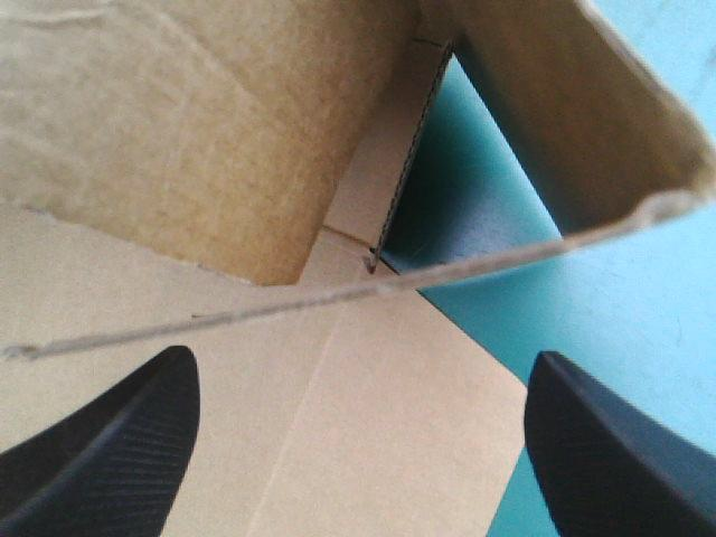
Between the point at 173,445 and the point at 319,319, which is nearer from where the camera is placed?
the point at 173,445

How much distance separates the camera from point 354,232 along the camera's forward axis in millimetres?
266

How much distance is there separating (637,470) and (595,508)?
0.057 feet

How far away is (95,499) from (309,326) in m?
0.191

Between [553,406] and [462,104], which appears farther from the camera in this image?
[462,104]

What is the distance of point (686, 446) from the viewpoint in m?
0.083

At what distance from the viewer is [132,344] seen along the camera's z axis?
0.293m

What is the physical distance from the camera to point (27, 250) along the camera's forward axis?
31.5 cm

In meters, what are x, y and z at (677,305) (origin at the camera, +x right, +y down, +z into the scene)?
(0.132, 0.026, 0.229)

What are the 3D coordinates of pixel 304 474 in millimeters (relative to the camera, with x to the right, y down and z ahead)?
(-24, 110, 262)

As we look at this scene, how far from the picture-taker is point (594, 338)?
236mm

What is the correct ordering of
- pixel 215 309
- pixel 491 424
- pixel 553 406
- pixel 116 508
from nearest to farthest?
pixel 116 508 < pixel 553 406 < pixel 491 424 < pixel 215 309

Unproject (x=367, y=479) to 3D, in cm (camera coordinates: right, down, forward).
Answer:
(0.5, 10.9, 25.4)

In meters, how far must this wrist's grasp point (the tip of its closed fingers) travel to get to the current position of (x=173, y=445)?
0.040

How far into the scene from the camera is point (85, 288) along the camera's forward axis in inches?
11.93

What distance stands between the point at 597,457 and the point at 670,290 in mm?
167

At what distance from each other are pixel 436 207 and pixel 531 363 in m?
0.081

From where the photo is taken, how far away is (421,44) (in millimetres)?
263

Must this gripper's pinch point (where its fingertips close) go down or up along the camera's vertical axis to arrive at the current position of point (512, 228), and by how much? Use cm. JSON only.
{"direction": "up", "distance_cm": 3.8}

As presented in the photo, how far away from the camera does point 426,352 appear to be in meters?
0.253

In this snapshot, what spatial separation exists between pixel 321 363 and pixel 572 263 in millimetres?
123

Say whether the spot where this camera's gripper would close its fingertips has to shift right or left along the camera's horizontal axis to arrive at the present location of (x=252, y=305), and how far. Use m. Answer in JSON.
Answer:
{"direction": "left", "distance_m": 0.054}

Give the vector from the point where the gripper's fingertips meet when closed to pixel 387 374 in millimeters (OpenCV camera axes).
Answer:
(13, 29, 134)

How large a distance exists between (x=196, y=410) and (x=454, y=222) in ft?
0.539

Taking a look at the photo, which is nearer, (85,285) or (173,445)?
(173,445)

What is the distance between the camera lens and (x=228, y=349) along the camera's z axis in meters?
0.278

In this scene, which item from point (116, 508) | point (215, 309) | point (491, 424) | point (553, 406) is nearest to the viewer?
point (116, 508)
